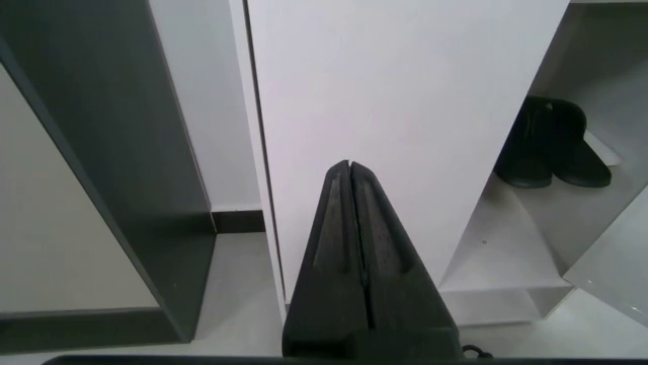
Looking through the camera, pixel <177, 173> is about 54.3 cm away.
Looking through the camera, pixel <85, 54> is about 31.9 cm away.
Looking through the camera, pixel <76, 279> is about 42.0 cm away.
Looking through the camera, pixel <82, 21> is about 31.5 cm away.
